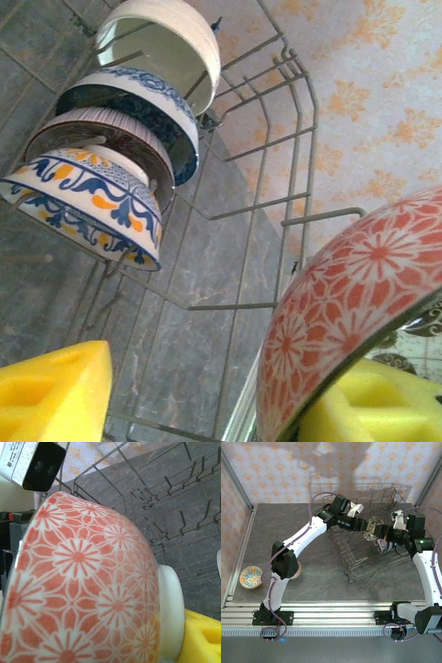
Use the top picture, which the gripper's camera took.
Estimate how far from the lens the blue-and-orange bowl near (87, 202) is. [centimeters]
roughly 19.4 cm
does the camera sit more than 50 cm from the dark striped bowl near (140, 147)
no
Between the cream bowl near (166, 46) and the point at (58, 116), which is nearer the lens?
the point at (58, 116)
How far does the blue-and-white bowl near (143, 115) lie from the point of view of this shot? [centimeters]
roughly 25.6 cm
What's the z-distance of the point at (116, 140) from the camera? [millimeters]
roughly 237 mm
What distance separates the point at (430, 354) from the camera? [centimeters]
roughly 12.9 cm
